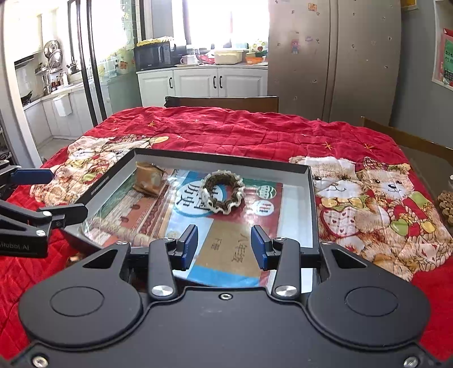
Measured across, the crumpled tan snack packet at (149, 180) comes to 4.6 centimeters.
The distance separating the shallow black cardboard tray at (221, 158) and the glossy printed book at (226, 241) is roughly 14.5 centimeters.
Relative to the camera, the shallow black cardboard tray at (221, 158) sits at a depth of 34.2 centimeters.
